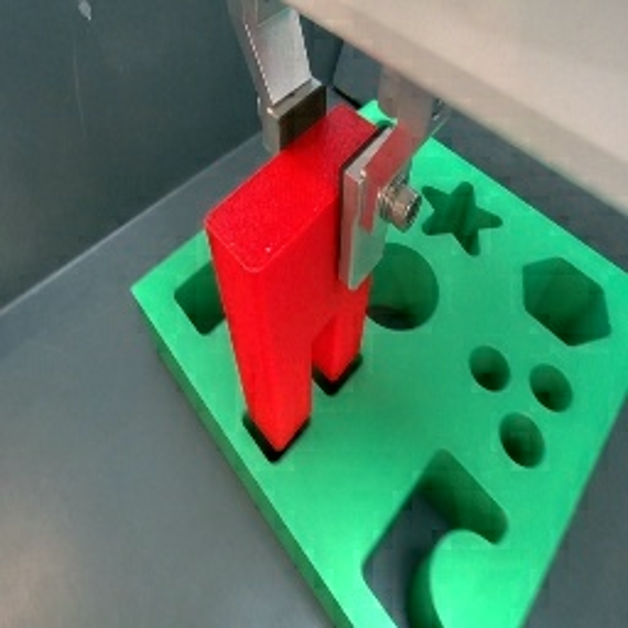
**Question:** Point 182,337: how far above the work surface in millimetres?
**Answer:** It's 50 millimeters up.

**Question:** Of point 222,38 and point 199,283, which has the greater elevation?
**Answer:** Point 222,38 is higher.

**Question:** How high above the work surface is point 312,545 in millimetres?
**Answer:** It's 49 millimeters up.

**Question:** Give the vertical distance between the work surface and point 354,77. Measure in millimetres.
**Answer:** Its height is 18 millimeters.

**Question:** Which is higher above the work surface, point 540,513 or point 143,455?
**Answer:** Point 540,513 is higher.

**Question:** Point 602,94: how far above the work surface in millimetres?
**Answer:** It's 197 millimeters up.

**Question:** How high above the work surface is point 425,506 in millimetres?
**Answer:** It's 0 millimeters up.

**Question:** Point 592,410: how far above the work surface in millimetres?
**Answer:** It's 49 millimeters up.

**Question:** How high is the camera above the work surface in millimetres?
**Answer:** The camera is at 227 millimeters.

